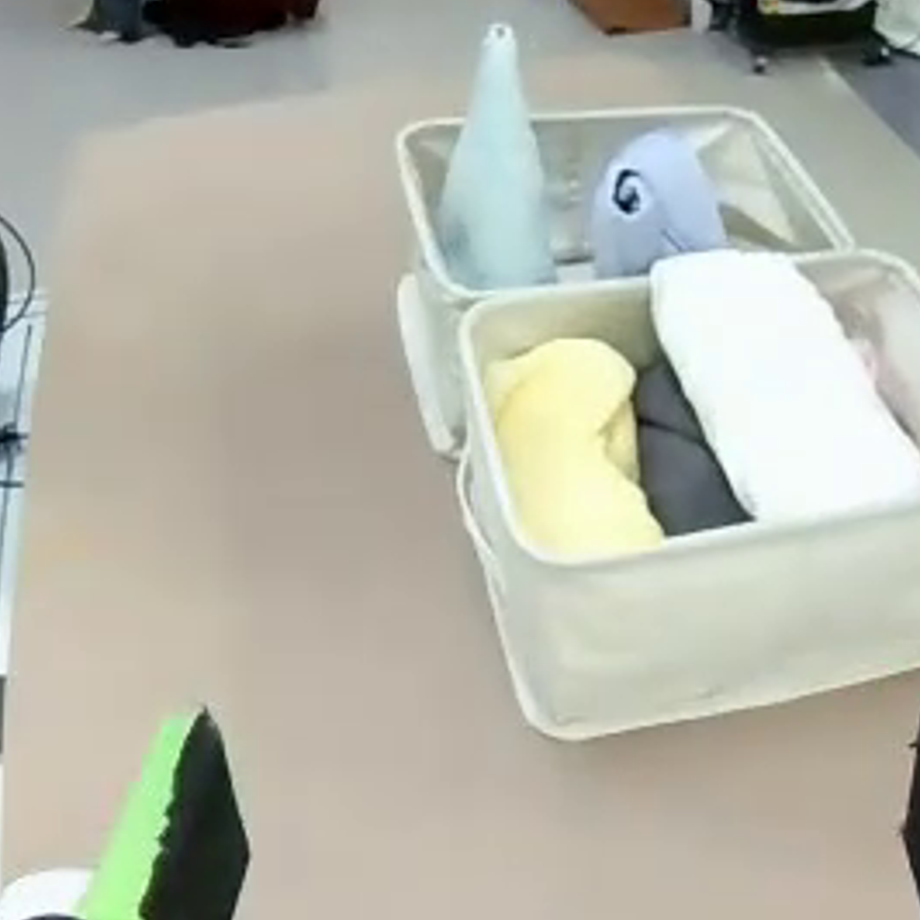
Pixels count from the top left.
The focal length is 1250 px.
(1) To tow the dark grey towel at (679, 475) closer to the centre of the photo, which side of it should the rope be tied to, left or right?
[A] right [B] left
Solution: B
(2) Suppose a sheet of paper hides the photo's right half. Would most of the white towel at (804, 434) be hidden?
[A] no [B] yes
Solution: B
